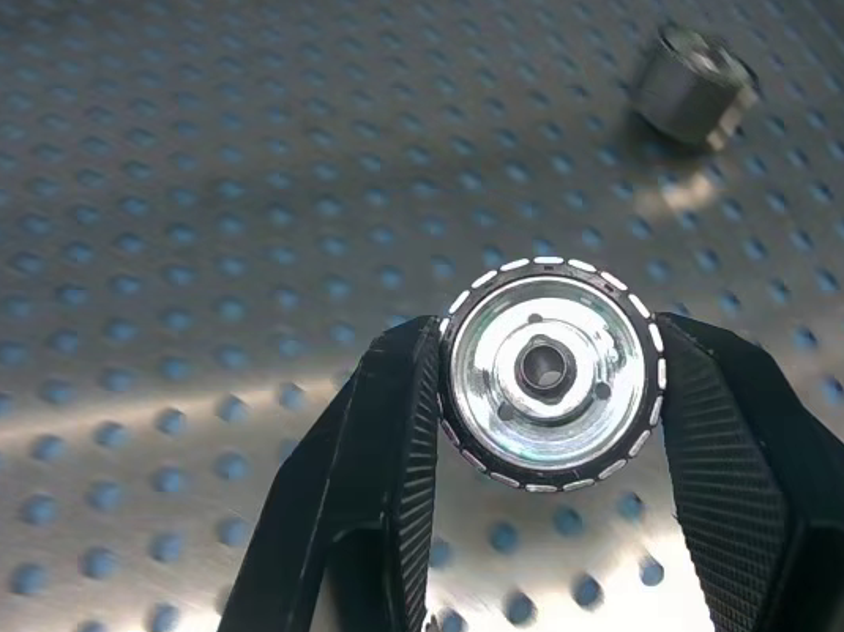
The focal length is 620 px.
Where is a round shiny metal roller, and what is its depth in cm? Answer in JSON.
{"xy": [552, 383], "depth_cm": 9.6}
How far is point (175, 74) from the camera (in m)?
0.257
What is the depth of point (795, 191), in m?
0.218
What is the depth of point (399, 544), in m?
0.061
